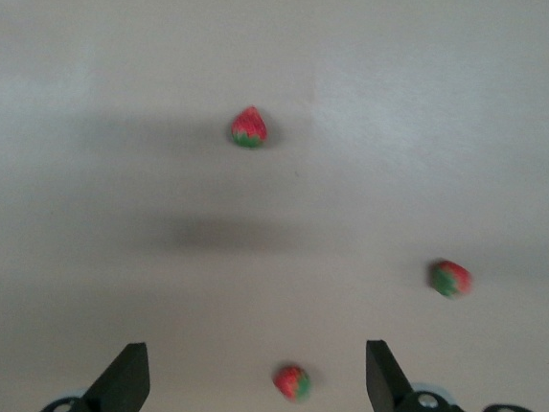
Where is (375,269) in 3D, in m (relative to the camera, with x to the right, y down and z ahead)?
(0.099, 0.063, 0.360)

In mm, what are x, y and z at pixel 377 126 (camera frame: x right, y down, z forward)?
(92, -71, 333)

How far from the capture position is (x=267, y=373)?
0.391 metres

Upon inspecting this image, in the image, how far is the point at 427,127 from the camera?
331 mm

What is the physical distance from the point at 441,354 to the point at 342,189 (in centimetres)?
20.2

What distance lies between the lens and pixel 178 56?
0.331 m

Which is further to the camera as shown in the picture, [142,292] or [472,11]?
[142,292]

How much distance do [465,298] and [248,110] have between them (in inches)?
10.93

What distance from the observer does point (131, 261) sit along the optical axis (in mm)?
374

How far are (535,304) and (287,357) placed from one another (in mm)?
254

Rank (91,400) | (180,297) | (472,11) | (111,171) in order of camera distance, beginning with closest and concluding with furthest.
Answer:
(91,400) < (472,11) < (111,171) < (180,297)

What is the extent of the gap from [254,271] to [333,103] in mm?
177

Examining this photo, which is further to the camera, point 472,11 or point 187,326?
point 187,326

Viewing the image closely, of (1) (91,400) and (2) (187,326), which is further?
(2) (187,326)

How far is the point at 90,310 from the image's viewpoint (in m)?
0.388

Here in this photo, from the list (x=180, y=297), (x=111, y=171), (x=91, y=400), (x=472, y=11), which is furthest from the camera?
(x=180, y=297)

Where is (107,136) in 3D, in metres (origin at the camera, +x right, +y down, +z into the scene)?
(-0.156, -0.065, 0.349)

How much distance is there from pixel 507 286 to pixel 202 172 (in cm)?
31.7

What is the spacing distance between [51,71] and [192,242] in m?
0.201

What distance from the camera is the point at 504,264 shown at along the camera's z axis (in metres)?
0.352

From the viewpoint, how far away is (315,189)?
0.348 m

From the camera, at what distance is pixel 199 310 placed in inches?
14.99

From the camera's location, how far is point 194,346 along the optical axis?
38.9 centimetres
